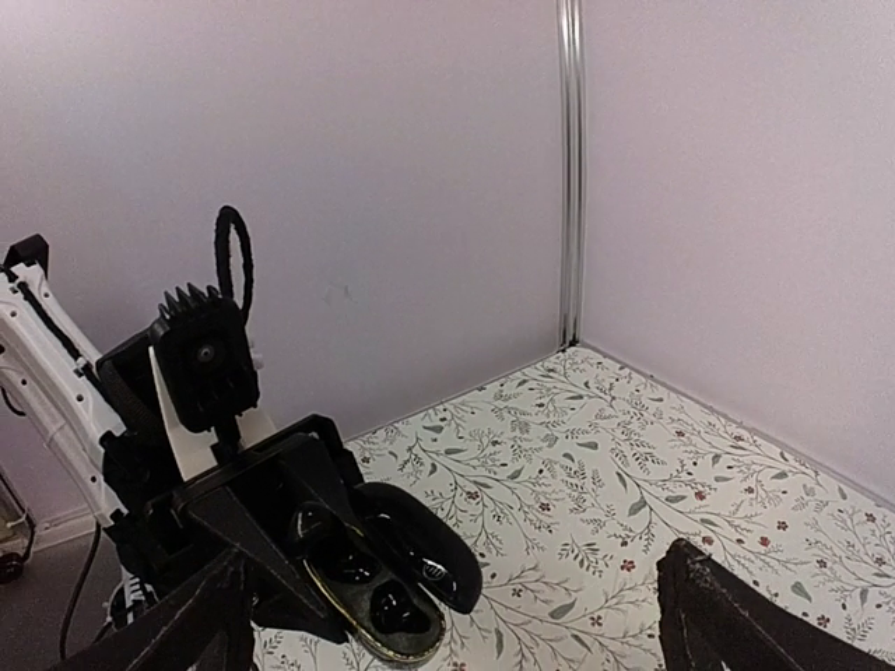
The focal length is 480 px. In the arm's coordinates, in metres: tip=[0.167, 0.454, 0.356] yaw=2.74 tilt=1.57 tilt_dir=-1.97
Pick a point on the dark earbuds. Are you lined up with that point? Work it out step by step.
Dark earbuds: at (386, 610)
Going straight down, the gripper lands: below the image
Error right in the image ≈ -0.022 m
Error up in the image ≈ 0.013 m
Image right, in the arm's axes = (cos(yaw), sin(yaw)) = (cos(2.74), sin(2.74)) = (-0.920, 0.391)
Image up, in the arm's axes = (-sin(yaw), cos(yaw)) = (-0.391, -0.920)
Move = error right · image right + error up · image up = -0.022 · (-0.920, 0.391) + 0.013 · (-0.391, -0.920) = (0.015, -0.021) m
Goal = tip + move = (0.167, 0.454) + (0.015, -0.021) = (0.182, 0.433) m
Distance to move = √(0.015² + (-0.021)²) = 0.026 m
Lined up (within 0.02 m)? 0.026 ≥ 0.02, so no
